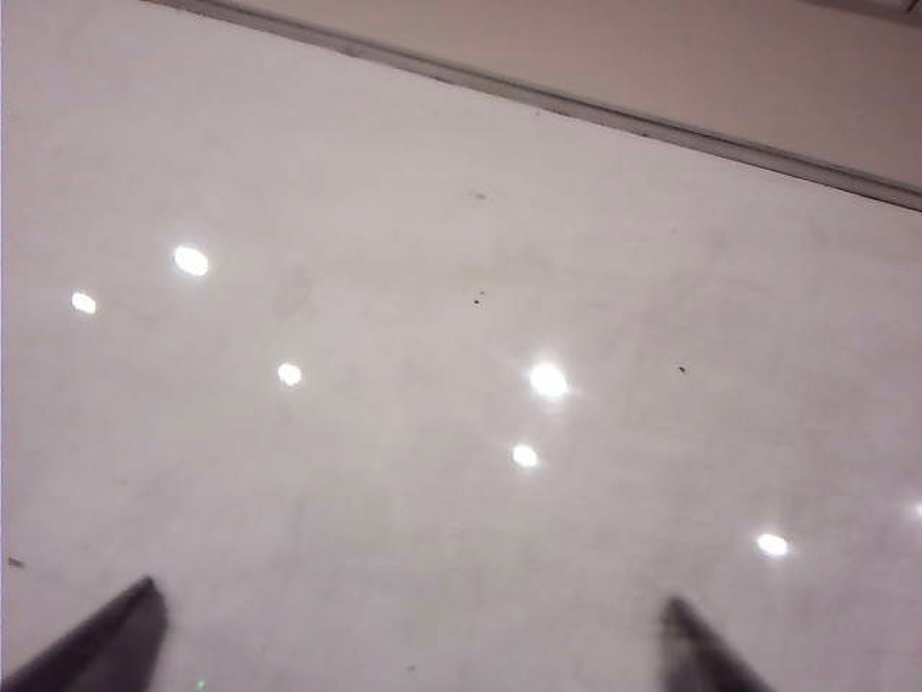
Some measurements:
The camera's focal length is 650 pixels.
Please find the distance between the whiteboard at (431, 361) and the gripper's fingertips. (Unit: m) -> 0.284
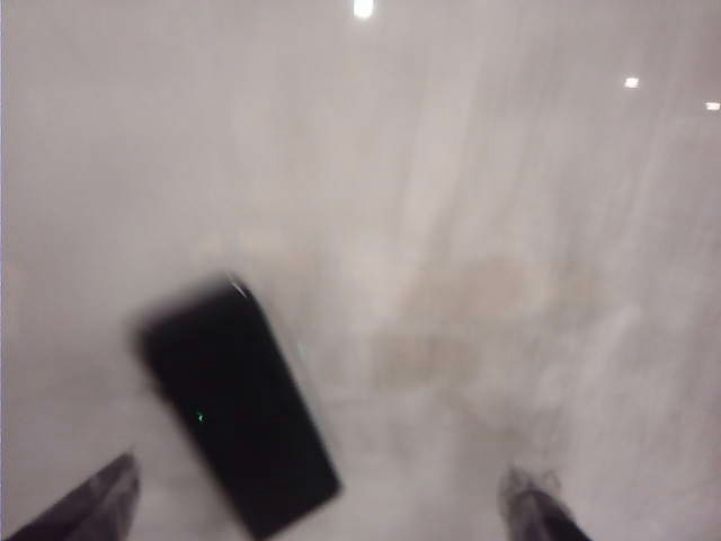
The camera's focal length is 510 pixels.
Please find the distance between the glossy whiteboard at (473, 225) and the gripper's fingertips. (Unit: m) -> 0.208
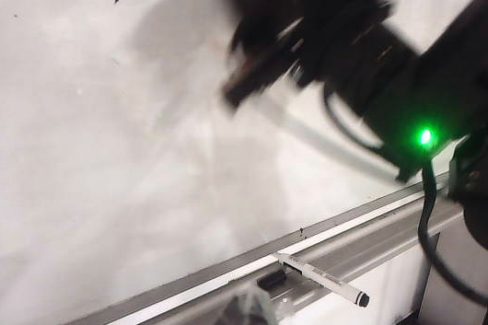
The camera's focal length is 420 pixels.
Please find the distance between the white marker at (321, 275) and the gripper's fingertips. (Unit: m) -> 0.402
